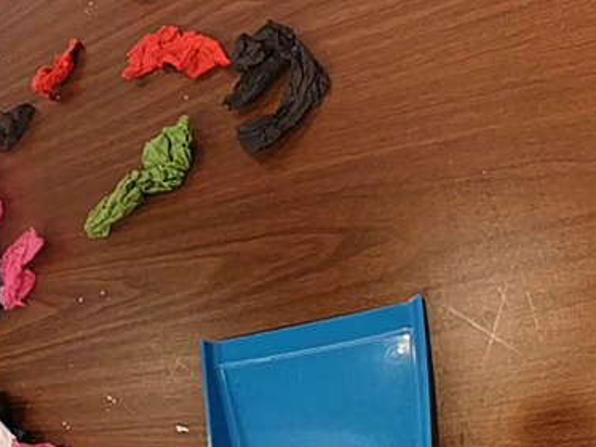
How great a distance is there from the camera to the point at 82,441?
0.330 meters

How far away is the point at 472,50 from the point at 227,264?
0.192 meters

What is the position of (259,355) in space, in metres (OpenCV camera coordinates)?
(-0.021, 0.072, 0.292)

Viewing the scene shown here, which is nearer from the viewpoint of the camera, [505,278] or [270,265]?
[505,278]

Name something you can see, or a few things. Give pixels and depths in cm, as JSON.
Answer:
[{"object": "blue dustpan", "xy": [328, 417], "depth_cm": 26.9}]

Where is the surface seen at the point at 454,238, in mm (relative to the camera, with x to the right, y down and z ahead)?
(80, 7, 271)

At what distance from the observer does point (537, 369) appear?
23.7 cm

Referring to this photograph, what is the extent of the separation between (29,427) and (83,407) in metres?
0.063

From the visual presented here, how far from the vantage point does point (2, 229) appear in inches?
16.64

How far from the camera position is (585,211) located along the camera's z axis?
246mm

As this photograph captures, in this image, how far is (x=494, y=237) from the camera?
0.263 metres

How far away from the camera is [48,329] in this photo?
368 millimetres

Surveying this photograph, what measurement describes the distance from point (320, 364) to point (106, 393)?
15.3 cm

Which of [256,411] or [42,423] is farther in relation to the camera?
[42,423]

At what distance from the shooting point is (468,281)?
0.860 ft

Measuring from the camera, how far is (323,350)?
28.0 centimetres

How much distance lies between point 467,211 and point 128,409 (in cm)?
23.7

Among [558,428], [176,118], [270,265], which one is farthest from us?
[176,118]
